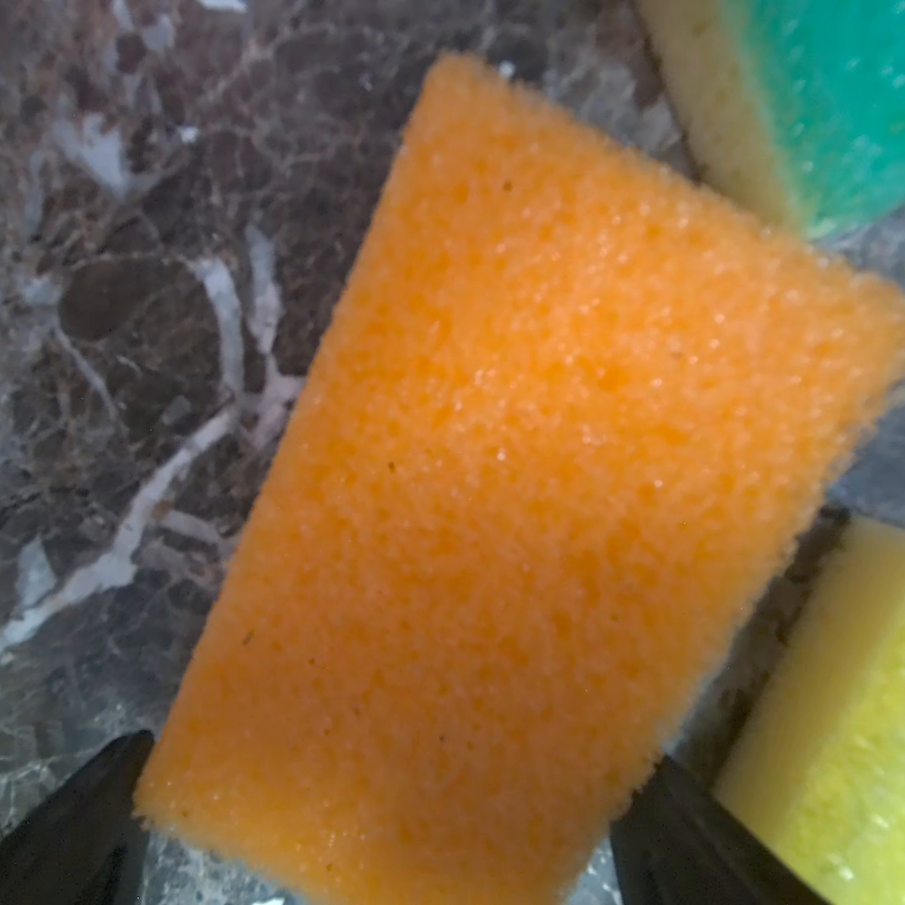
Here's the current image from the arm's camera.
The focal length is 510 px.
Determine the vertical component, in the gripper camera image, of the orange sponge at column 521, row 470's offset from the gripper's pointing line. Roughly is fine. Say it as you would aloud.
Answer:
Two inches up.
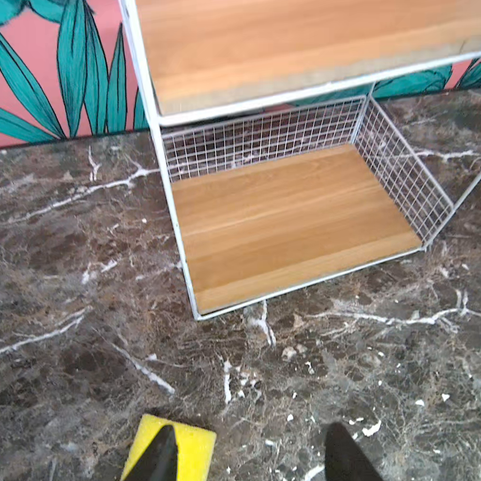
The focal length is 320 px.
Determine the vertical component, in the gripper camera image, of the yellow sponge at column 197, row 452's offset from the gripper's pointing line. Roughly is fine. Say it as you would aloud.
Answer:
Seven inches down.
